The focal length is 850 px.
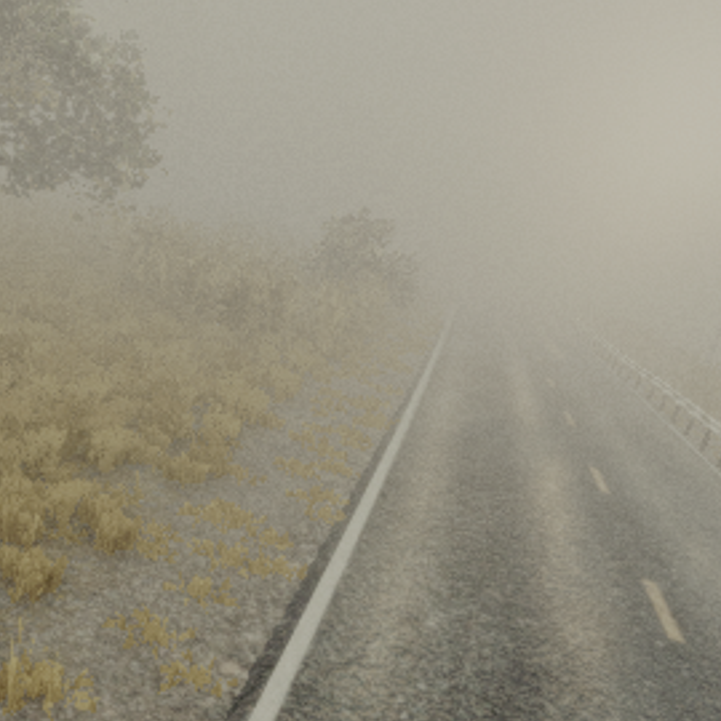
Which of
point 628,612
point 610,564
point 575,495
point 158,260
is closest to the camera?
point 628,612

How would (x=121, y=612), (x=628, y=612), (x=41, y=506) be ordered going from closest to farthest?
1. (x=121, y=612)
2. (x=41, y=506)
3. (x=628, y=612)

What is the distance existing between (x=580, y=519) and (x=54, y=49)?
13.0m

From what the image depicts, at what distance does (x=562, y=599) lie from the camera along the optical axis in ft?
30.2

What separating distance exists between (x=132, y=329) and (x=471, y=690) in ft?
40.1

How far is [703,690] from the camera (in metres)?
7.89

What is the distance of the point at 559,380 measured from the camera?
28.3 meters

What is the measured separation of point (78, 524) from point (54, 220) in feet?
91.0

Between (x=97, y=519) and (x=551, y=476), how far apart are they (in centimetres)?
894

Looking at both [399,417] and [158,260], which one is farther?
[158,260]

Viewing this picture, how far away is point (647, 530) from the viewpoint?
13.1m

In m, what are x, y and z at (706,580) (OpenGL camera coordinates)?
(4.58, -3.00, -11.42)

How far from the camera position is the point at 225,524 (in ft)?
29.3

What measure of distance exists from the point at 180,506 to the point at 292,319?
1291cm

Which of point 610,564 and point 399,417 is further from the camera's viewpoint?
point 399,417

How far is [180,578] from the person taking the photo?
301 inches

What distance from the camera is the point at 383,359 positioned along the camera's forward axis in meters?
23.3

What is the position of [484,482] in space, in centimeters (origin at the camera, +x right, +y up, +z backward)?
(189, -197, -1331)

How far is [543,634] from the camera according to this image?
815 centimetres

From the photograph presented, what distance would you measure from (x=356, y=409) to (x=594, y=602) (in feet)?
26.7

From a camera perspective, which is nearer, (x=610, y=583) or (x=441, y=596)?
(x=441, y=596)

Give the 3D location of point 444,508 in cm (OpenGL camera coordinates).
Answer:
(111, -205, -1142)
